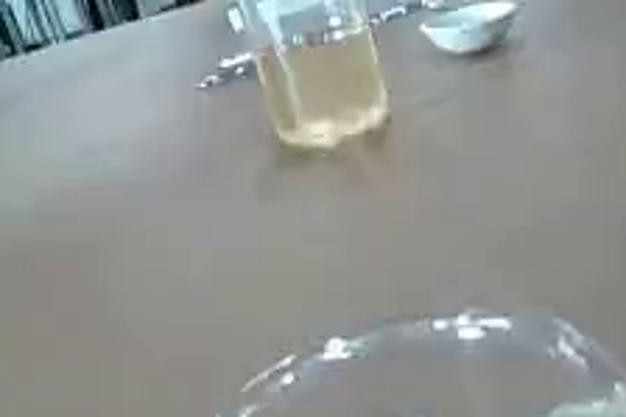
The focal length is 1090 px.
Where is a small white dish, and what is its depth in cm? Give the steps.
Pixel: (470, 29)
Edge pixels: (430, 38), (512, 22)
Span in pixels = sqrt((512 - 430)^2 + (38 - 22)^2) = 84 px
Physical span: about 5.8 cm
Depth = focal length * physical span / span in pixels = 1090 * 5.8 / 84 = 75.3 cm
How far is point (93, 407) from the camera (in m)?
0.37
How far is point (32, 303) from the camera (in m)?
0.50
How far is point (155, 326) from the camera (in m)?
0.43
